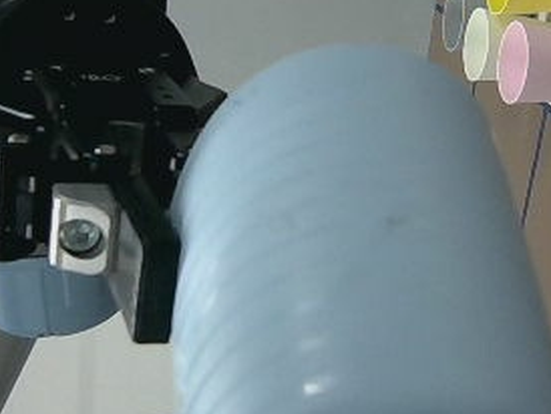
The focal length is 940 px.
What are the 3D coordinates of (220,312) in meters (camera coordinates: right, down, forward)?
(-0.008, 0.016, 0.145)

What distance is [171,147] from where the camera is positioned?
8.71 inches

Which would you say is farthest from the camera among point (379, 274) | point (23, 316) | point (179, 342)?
point (23, 316)

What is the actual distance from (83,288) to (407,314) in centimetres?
26.2

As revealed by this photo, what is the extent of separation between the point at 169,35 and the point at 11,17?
47 mm

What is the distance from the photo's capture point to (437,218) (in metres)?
0.145

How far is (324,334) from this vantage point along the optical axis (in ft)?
0.426

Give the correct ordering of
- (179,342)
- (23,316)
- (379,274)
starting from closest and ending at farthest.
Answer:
(379,274), (179,342), (23,316)

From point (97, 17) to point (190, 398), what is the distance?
16.1 cm

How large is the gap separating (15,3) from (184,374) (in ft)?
0.510

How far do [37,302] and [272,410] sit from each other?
27.2cm

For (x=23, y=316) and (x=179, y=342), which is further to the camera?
(x=23, y=316)

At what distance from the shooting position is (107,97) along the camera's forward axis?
0.797ft

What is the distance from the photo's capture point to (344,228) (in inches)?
5.59

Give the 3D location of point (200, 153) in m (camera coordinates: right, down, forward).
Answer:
(-0.014, -0.010, 0.177)

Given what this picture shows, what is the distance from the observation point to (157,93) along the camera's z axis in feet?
0.805

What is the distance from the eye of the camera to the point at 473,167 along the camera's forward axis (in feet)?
0.528

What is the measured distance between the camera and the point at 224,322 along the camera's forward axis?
143 mm

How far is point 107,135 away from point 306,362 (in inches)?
4.29

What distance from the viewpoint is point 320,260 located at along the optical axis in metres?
0.139

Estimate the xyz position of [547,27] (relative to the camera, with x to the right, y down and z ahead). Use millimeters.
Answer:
(251, -165, 844)
